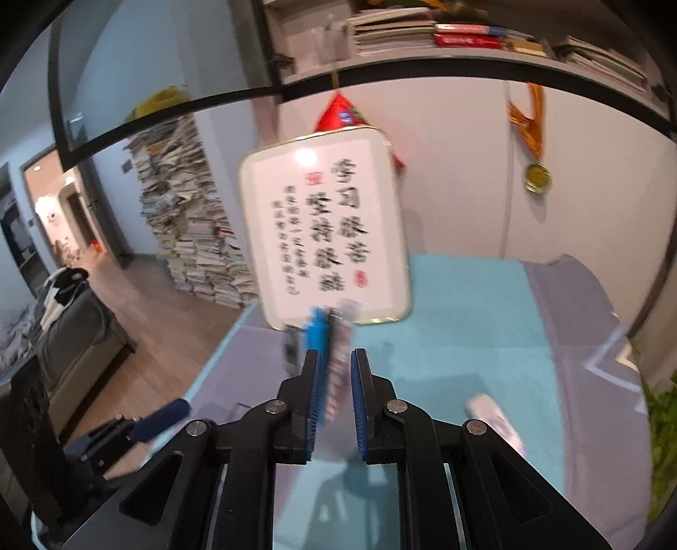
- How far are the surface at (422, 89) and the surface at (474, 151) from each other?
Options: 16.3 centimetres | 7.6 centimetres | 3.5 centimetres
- 16.3 centimetres
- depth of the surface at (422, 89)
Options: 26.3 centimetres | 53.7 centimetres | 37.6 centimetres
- 37.6 centimetres
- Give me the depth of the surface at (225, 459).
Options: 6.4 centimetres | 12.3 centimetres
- 6.4 centimetres
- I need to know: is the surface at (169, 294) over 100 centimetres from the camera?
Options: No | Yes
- Yes
